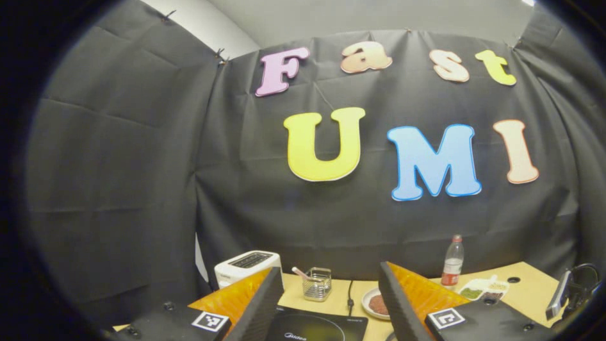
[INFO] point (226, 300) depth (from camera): 88mm.
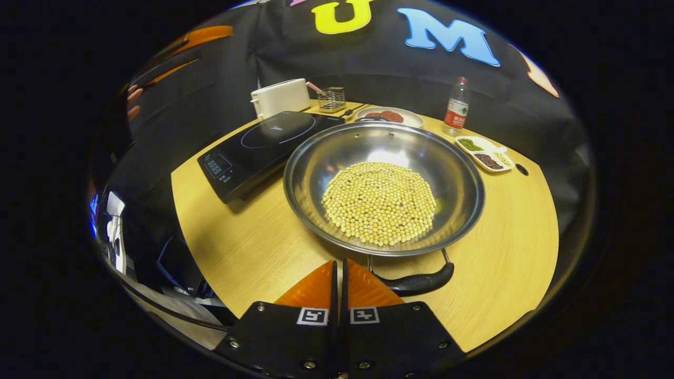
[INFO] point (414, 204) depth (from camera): 228mm.
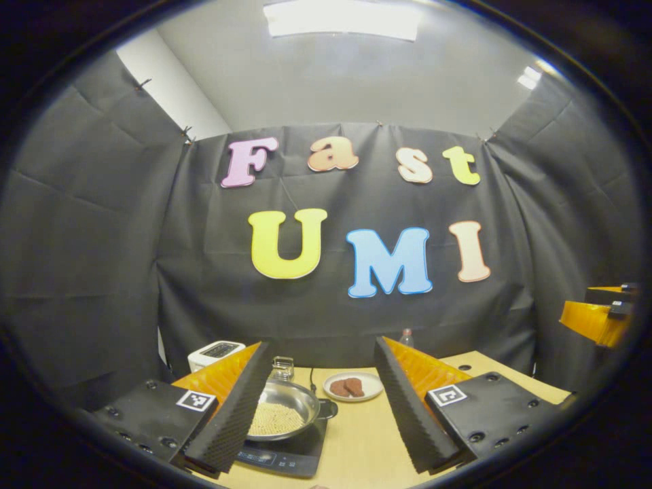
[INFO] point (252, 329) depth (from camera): 819mm.
